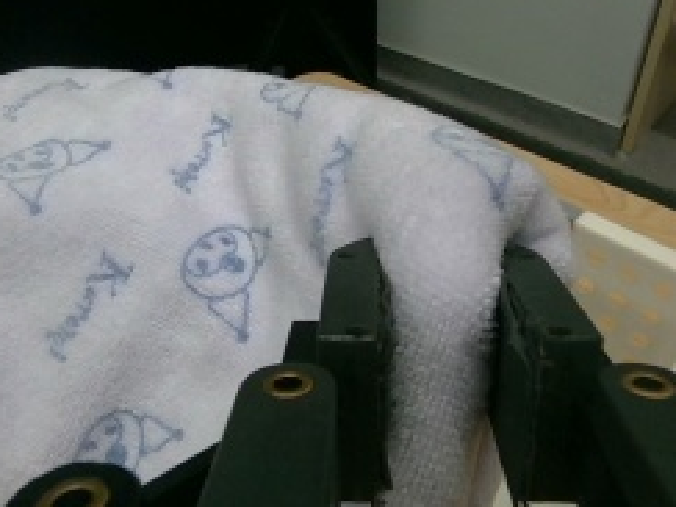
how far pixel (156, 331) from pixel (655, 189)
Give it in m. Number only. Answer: 1.363
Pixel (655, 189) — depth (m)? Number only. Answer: 1.266
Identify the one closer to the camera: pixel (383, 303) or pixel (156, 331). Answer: pixel (383, 303)
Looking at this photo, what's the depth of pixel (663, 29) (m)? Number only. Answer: 1.142
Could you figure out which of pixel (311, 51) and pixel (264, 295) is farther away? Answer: pixel (311, 51)
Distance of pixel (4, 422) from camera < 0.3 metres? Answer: yep
